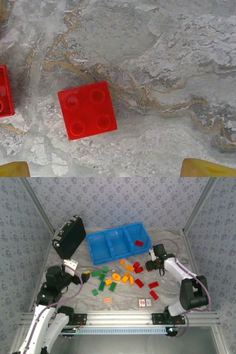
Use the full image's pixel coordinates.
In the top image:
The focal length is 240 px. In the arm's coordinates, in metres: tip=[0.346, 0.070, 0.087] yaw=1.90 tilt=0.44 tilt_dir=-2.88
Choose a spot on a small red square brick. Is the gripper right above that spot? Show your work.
Small red square brick: pixel (87, 109)
Where the gripper would land: (101, 132)
Gap right in the picture: about -0.010 m
Gap up in the picture: about 0.018 m
Picture right, in the arm's axes = (cos(yaw), sin(yaw)) = (cos(1.90), sin(1.90)) = (-0.323, 0.946)
Picture up, in the arm's axes = (-sin(yaw), cos(yaw)) = (-0.946, -0.323)
Move = gap right * picture right + gap up * picture up = -0.010 * (-0.323, 0.946) + 0.018 * (-0.946, -0.323) = (-0.014, -0.015) m
New position = tip + move = (0.346, 0.070) + (-0.014, -0.015) = (0.332, 0.055) m
Length of the move = sqrt((-0.014)^2 + (-0.015)^2) = 0.021 m
Lined up (within 0.02 m)? 0.021 >= 0.02, so no
